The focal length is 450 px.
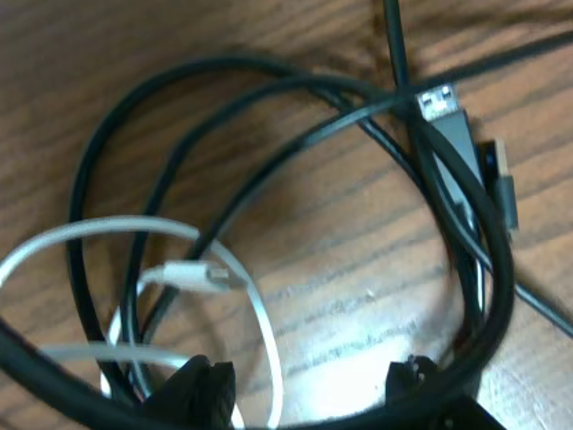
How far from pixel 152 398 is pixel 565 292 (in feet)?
0.489

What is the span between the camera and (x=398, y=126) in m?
0.149

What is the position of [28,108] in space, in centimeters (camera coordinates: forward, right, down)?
(14.2, -7.9, -3.3)

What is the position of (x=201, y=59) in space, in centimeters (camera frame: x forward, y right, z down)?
(14.3, -2.6, -4.9)

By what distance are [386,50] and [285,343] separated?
10.4 centimetres

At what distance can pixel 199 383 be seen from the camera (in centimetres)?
8.4

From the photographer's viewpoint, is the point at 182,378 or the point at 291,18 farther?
the point at 291,18

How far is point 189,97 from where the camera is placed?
145 millimetres

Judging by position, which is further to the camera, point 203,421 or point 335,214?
point 335,214

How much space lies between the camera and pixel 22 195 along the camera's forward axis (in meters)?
0.144

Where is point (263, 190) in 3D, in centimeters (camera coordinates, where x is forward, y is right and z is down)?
(14.8, -0.7, -0.8)

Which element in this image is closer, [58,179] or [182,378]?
[182,378]

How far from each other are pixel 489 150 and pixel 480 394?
0.288 feet

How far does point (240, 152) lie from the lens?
14.7 centimetres

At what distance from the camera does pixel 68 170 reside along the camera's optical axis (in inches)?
5.67

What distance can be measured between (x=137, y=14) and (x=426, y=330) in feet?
0.462

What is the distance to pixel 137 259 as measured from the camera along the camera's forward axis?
0.144m

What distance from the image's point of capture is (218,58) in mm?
143

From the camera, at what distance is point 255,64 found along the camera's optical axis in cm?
14.3

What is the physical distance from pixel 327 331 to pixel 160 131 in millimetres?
86
